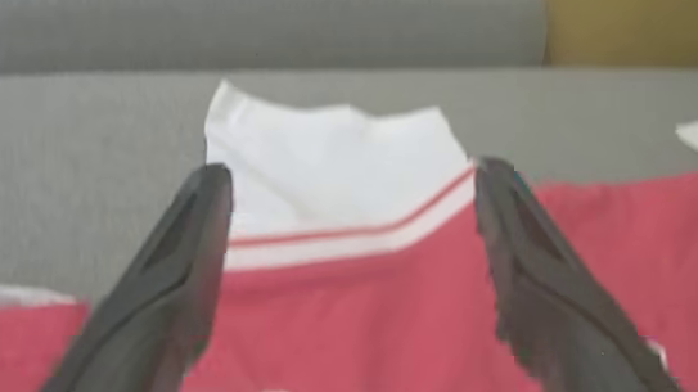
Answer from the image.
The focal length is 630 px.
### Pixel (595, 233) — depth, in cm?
Roughly 32 centimetres

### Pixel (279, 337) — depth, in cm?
Roughly 24 centimetres

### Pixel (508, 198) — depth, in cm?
Roughly 10 centimetres

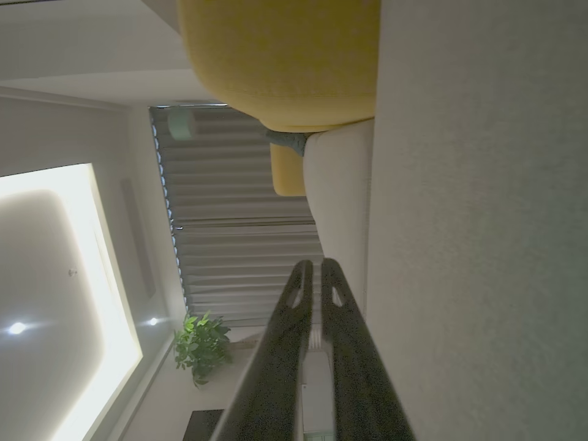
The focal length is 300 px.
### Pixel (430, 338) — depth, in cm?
Roughly 22 centimetres

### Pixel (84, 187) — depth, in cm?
Roughly 290 centimetres

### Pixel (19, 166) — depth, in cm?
Roughly 226 centimetres

